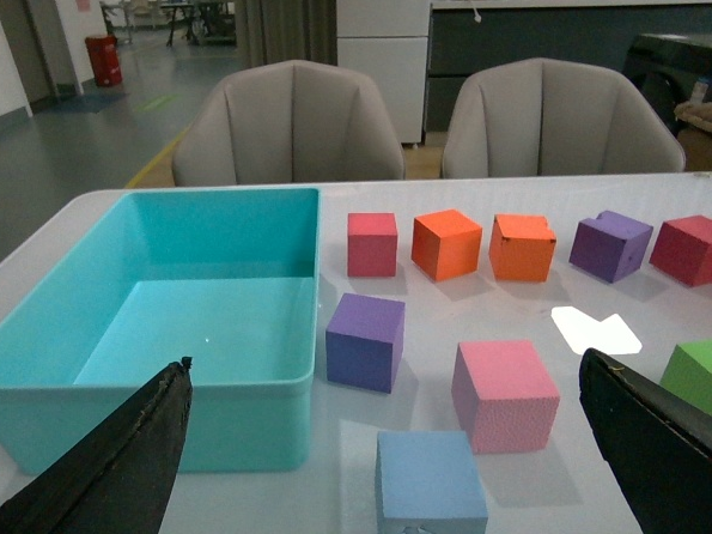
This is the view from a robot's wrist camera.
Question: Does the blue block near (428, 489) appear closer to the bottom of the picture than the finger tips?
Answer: yes

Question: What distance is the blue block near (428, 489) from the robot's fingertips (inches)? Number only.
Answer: 8.7

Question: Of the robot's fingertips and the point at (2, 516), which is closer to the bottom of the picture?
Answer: the point at (2, 516)

